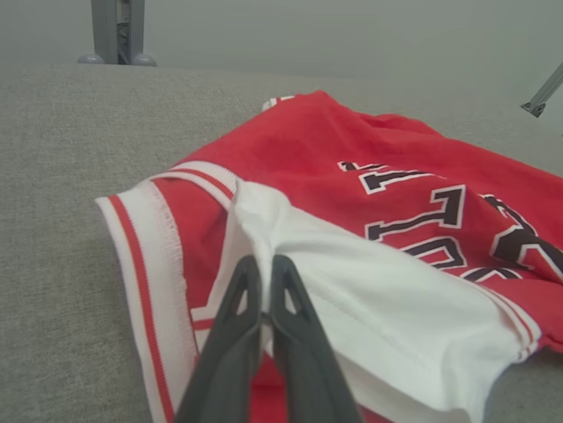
Along the depth axis, pixel x=436, y=221 lies beyond pixel x=122, y=307 by 2.4 inches.
Between pixel x=31, y=111 and pixel x=132, y=211, the one lying at greater depth is pixel x=31, y=111.
The distance from the camera to pixel x=562, y=181 is 10.7 inches.
Looking through the camera, pixel x=485, y=227 is about 8.0 inches away.
The depth of pixel x=310, y=156 is 7.8 inches.
